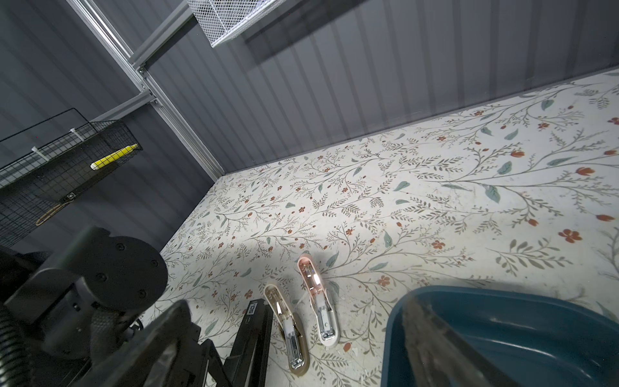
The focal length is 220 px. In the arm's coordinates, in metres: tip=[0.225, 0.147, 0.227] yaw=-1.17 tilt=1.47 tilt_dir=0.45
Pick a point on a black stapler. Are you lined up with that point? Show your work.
Black stapler: at (258, 331)
Going straight down, the gripper lands: below the picture
Offset right in the picture: about -0.160 m
Offset up in the picture: about 0.107 m
Picture right, in the arm's axes = (cos(yaw), sin(yaw)) = (cos(-1.17), sin(-1.17)) = (0.390, -0.921)
Picture up, in the arm's axes = (-sin(yaw), cos(yaw)) = (0.921, 0.390)
Move = offset right * picture right + offset up * picture up = -0.160 * (0.390, -0.921) + 0.107 * (0.921, 0.390) = (0.036, 0.189) m
Target = tip + move = (0.225, 0.147) + (0.036, 0.189) = (0.261, 0.336) m
Distance to move = sqrt(0.036^2 + 0.189^2) = 0.192 m
Lined up (within 0.02 m)? 0.192 >= 0.02, so no
